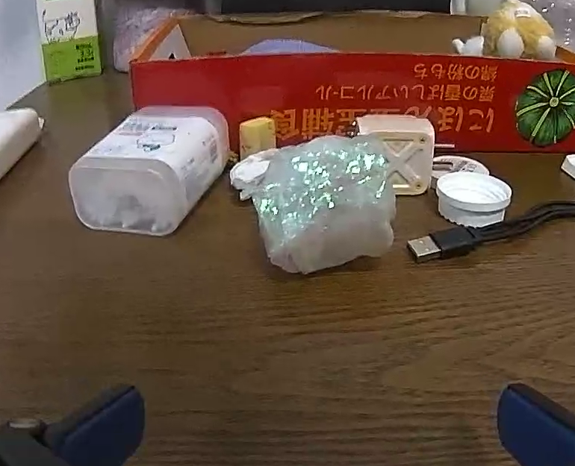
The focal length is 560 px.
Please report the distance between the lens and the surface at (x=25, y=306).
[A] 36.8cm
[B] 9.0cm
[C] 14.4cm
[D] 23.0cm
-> [D] 23.0cm
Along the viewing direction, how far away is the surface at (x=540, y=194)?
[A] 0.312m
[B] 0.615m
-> [A] 0.312m
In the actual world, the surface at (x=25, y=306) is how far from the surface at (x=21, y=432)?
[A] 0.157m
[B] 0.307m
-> [A] 0.157m
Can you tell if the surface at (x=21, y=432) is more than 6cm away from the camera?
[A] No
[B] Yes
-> [B] Yes
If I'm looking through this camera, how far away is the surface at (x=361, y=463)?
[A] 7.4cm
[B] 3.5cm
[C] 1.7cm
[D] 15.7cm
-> [D] 15.7cm
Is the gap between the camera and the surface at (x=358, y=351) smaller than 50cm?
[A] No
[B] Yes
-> [B] Yes
